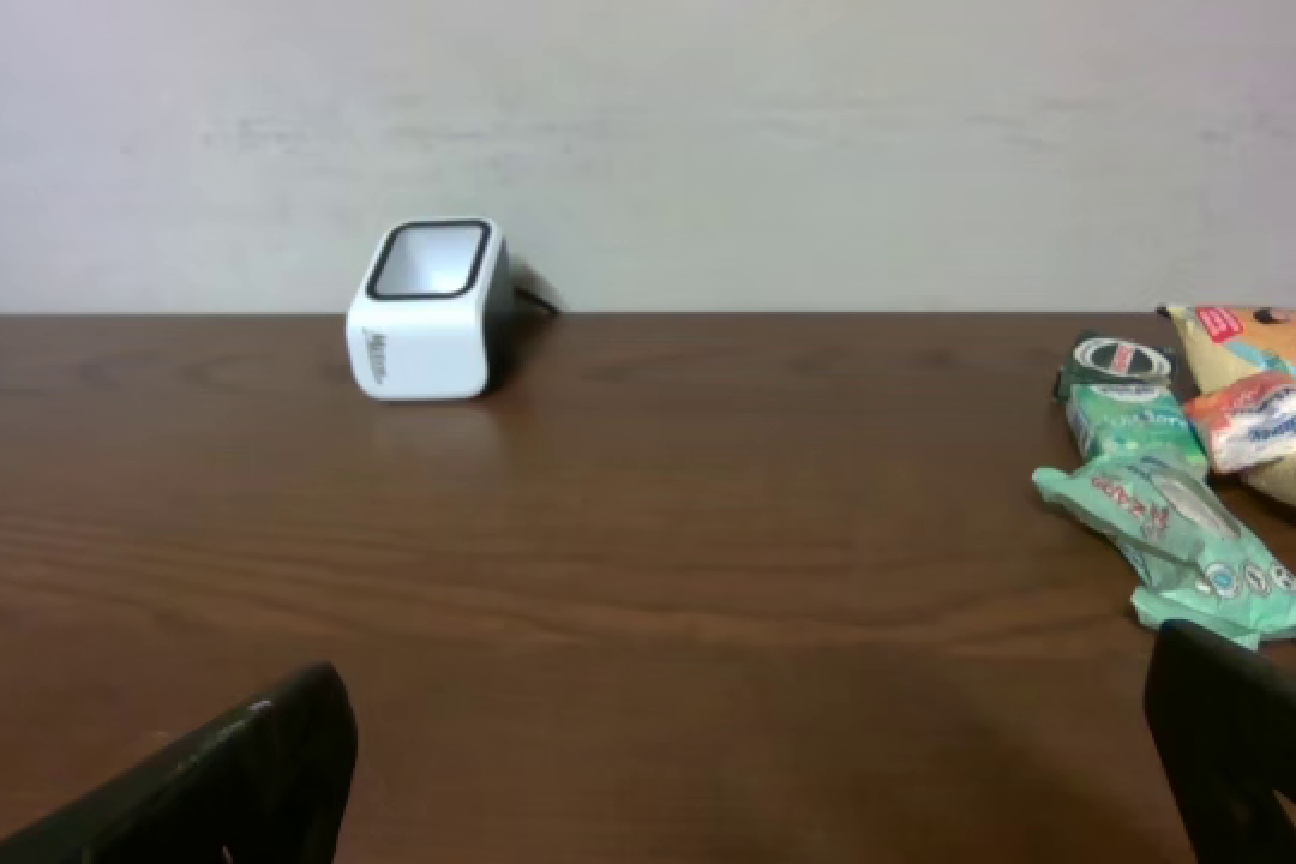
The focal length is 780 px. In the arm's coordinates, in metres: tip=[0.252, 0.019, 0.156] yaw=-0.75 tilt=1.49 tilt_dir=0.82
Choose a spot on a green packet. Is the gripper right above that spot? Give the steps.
Green packet: pixel (1186, 550)
Going straight down, the gripper lands: below the image
Error right in the image ≈ 0.184 m
Error up in the image ≈ 0.187 m
Image right, in the arm's axes = (cos(yaw), sin(yaw)) = (cos(-0.75), sin(-0.75)) = (0.732, -0.682)
Image up, in the arm's axes = (-sin(yaw), cos(yaw)) = (0.682, 0.732)
Move = error right × image right + error up × image up = 0.184 × (0.732, -0.682) + 0.187 × (0.682, 0.732) = (0.262, 0.011) m
New position = tip + move = (0.252, 0.019) + (0.262, 0.011) = (0.514, 0.030) m
Distance to move = √(0.262² + 0.011²) = 0.262 m
Lined up (within 0.02 m)? 0.262 ≥ 0.02, so no
